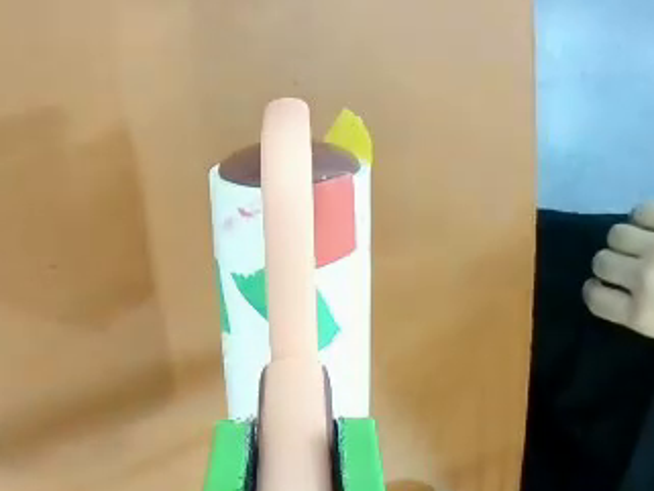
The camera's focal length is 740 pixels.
So how far away from us is the surface at 394,131 in this picture? No need to be exact.
Around 32 centimeters
Okay, the surface at 84,192 versus the surface at 471,41: which one's closer to the camera?
The surface at 84,192
In terms of distance to the camera, which is greater: the surface at 445,434 or the surface at 339,64?
The surface at 445,434
